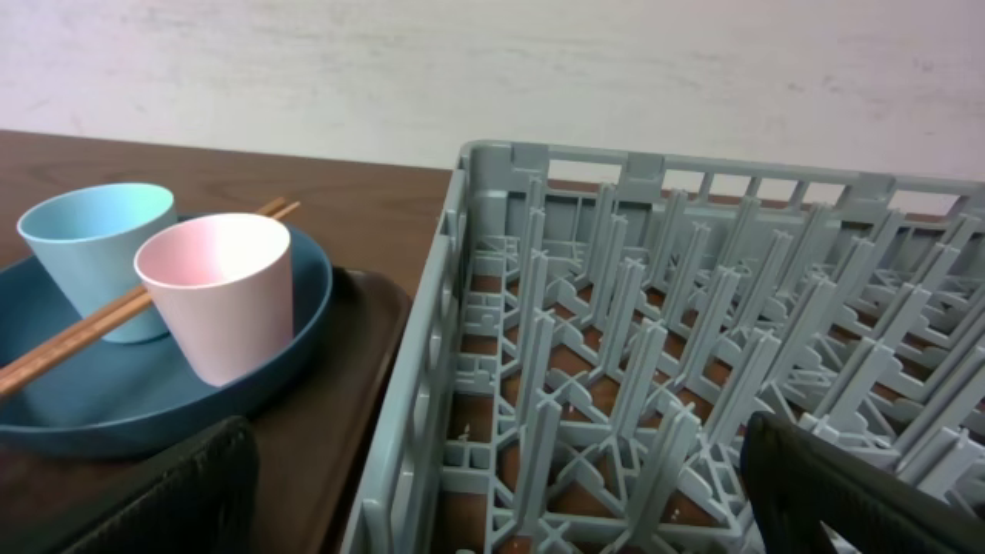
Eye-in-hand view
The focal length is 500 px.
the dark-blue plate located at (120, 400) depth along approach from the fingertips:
15.3 centimeters.
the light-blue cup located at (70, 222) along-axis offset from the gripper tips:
21.6 centimeters.
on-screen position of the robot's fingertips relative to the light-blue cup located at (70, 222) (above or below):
Below.
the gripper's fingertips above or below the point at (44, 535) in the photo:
Above.
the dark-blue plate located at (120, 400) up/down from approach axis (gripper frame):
11.1 centimeters down.
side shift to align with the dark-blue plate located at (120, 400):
21.0 centimeters left.
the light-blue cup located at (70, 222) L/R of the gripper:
Left.
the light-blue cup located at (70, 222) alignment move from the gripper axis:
25.8 centimeters left and 2.6 centimeters down.
